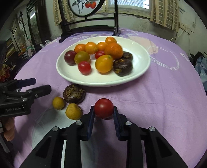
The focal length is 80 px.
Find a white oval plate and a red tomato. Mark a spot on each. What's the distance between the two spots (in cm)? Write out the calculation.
White oval plate: pixel (138, 64), depth ≈ 18.4 cm
Red tomato: pixel (103, 108), depth ≈ 10.1 cm
Offset across the image ≈ 12.3 cm
Depth offset = 18.4 − 10.1 = 8.3 cm
Distance = √(offset across the image² + depth offset²) = √(12.3² + 8.3²) = 14.8 cm
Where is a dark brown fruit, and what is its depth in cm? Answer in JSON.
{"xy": [74, 93], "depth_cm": 13.2}
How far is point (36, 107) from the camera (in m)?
0.139
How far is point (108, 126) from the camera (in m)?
0.117
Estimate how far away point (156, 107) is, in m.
0.125
